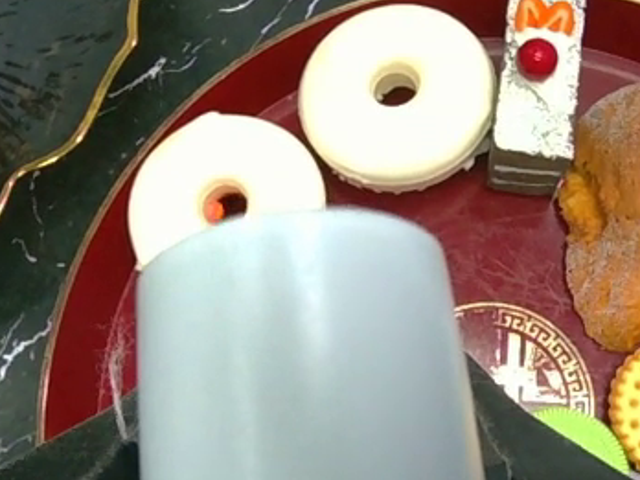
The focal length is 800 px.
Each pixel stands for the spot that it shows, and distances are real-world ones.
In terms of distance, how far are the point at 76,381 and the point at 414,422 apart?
0.22 m

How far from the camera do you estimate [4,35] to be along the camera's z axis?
34.2 centimetres

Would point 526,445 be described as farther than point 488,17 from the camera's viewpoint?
No

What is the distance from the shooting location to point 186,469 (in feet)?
0.29

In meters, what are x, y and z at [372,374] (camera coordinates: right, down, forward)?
(0.006, 0.015, 0.088)

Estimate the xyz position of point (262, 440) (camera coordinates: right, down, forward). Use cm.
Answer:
(-0.6, 2.1, 8.5)

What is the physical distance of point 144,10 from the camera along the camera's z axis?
34.2 centimetres

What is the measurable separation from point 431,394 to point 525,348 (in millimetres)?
193

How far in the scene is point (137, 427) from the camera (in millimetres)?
101

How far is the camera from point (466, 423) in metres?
0.09

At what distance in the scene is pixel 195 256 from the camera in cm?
9.7

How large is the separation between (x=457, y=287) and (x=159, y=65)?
0.15 metres

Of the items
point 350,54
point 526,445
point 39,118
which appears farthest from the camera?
point 39,118

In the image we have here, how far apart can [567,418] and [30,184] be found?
0.22 m

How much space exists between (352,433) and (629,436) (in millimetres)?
195

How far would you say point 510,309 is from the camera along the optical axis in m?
0.28

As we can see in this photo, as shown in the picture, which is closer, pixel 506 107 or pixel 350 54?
pixel 506 107

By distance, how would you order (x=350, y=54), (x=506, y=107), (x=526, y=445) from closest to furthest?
(x=526, y=445) < (x=506, y=107) < (x=350, y=54)

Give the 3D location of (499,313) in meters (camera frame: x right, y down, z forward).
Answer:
(0.064, 0.026, 0.278)

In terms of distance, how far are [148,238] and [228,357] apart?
19.4cm

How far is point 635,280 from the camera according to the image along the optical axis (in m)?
0.26

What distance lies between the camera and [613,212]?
0.27 m

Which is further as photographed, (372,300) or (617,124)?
(617,124)
